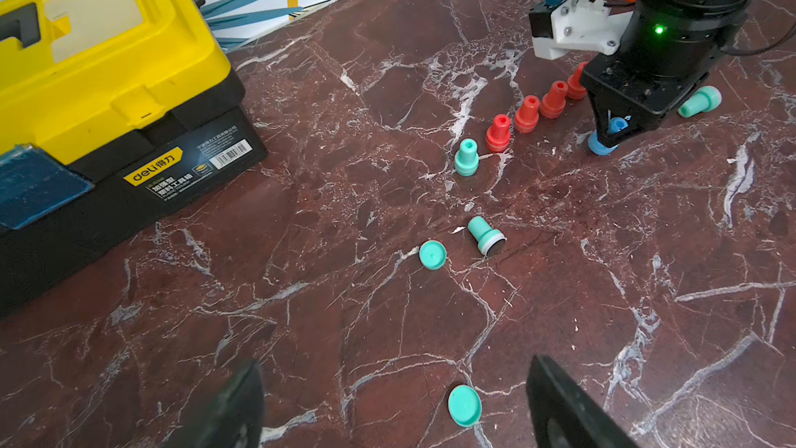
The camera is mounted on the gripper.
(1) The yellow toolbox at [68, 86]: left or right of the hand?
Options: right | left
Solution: left
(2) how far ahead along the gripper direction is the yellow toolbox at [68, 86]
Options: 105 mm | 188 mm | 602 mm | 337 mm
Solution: 188 mm
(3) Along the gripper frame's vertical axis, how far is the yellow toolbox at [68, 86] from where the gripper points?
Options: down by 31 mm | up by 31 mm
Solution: up by 31 mm
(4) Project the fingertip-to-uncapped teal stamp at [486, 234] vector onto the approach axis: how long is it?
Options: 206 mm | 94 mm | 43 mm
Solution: 206 mm
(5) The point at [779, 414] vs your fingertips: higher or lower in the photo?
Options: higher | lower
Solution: lower
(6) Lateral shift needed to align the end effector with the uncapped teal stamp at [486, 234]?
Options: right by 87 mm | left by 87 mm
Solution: right by 87 mm
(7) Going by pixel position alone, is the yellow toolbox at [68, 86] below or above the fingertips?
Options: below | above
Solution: above
